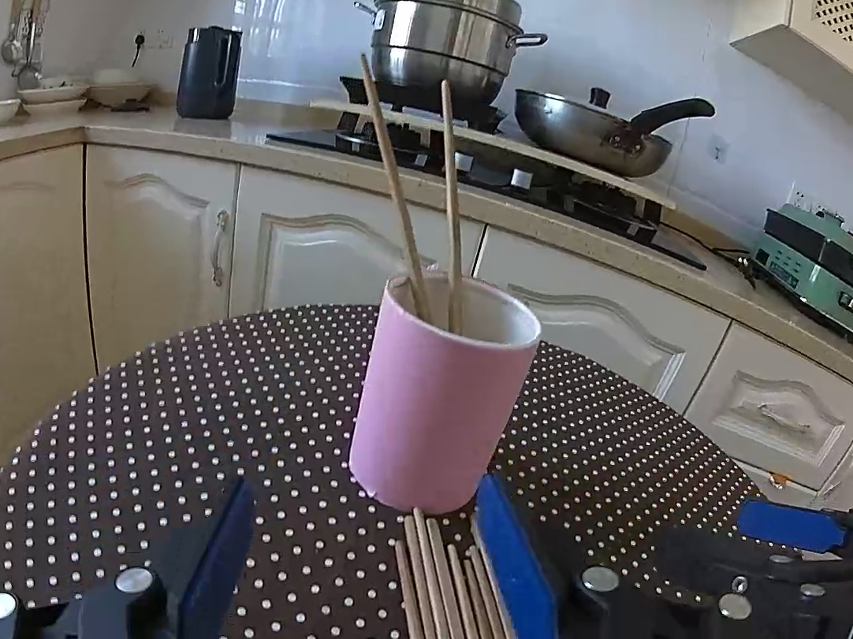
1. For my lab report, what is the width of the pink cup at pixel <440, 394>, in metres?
0.075 m
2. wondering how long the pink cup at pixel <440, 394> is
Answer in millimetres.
130 mm
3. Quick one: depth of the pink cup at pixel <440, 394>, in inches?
8.6 in
